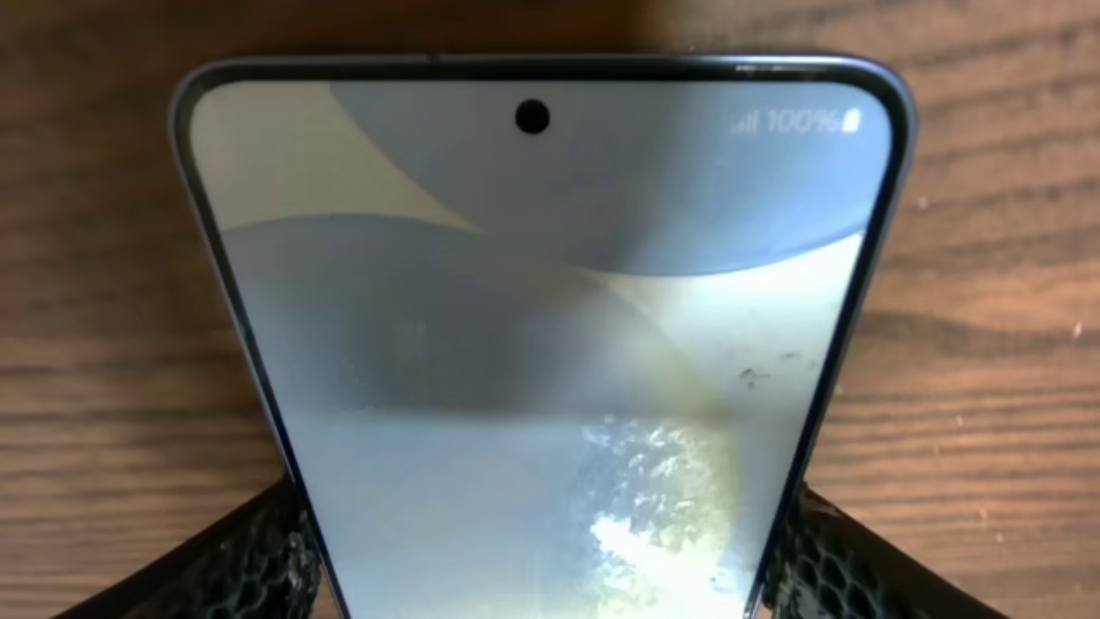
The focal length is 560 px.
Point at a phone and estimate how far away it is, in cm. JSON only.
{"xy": [543, 246], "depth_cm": 6.1}
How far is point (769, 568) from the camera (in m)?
0.089
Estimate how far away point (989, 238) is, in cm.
7.4
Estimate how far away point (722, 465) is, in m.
0.076
